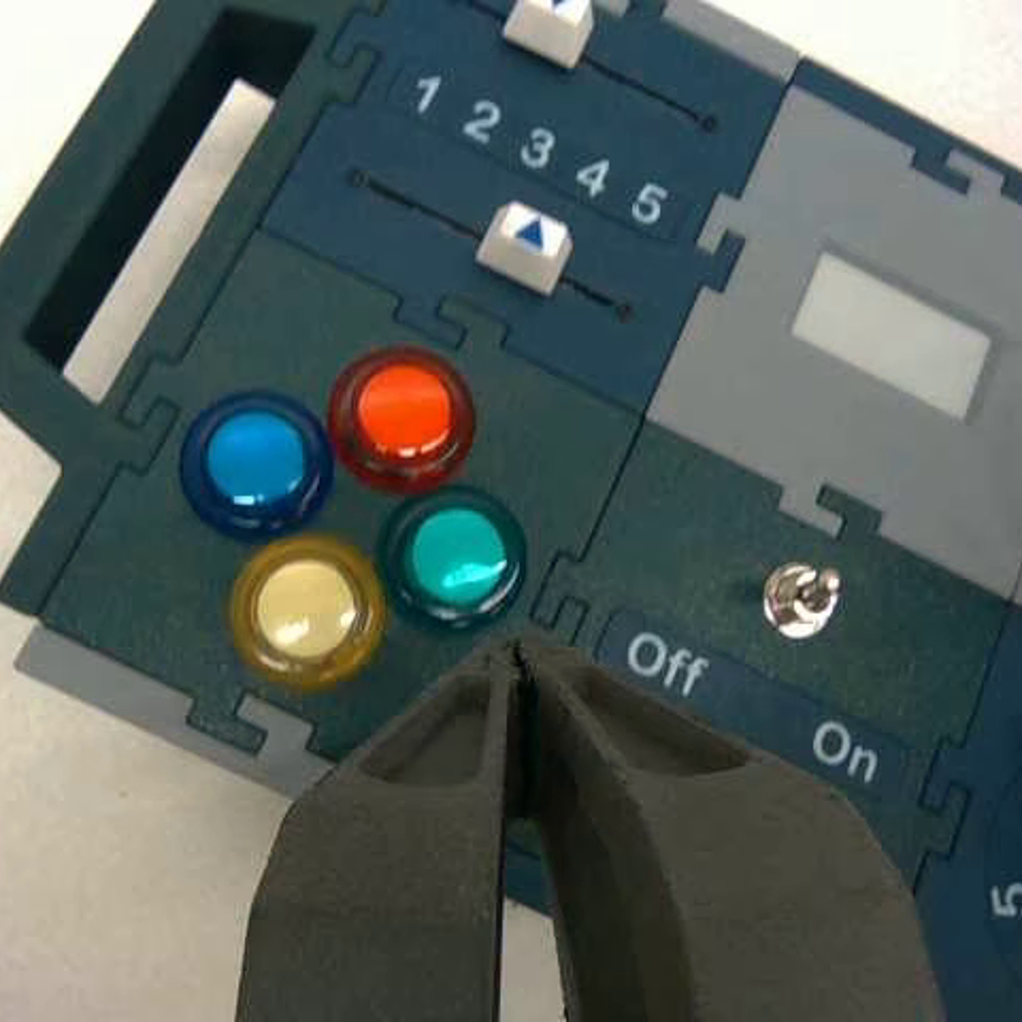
Prompt: The green button less wide than 5 cm? Reply YES or NO.
Response: YES

Prompt: How far from the camera would you say the green button is?
Response: 19 cm

Prompt: With the gripper opened to 3 cm, will the toggle switch fit between the fingers? Reply YES or NO.
Response: YES

Prompt: How far does the toggle switch lie from the point of view of this shot?
Response: 20 cm

